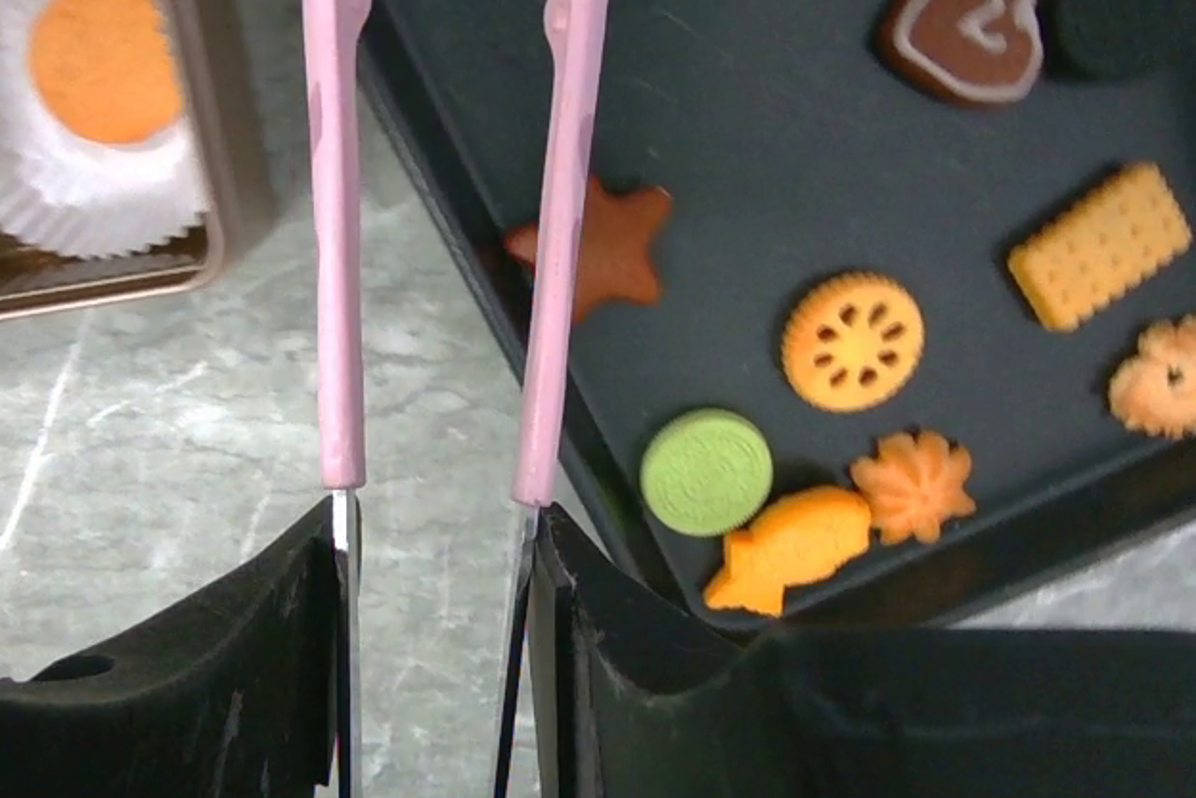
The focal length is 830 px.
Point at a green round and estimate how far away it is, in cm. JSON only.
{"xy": [707, 462], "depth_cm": 27.9}
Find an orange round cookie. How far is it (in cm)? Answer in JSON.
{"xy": [852, 337], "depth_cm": 26.4}
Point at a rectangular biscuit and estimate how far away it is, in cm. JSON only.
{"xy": [1107, 245], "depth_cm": 25.6}
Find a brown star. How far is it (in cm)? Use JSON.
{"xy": [615, 278], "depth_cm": 25.1}
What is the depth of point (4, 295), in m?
0.21
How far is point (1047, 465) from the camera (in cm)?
29.5
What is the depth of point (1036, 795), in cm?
3.0
